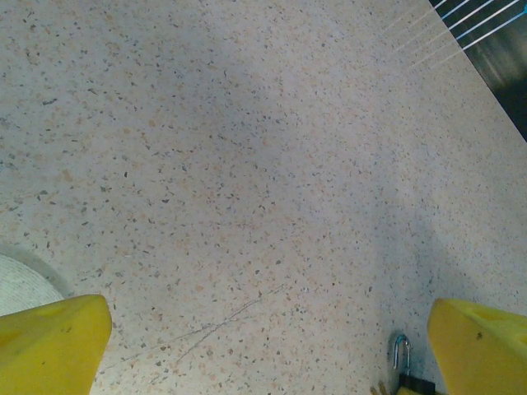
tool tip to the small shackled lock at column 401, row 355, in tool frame 4.6 in to the right, 6.9 in down, 4.7 in forward
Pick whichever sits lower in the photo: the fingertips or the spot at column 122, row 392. the spot at column 122, row 392
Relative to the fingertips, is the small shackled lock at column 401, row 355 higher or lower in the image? lower
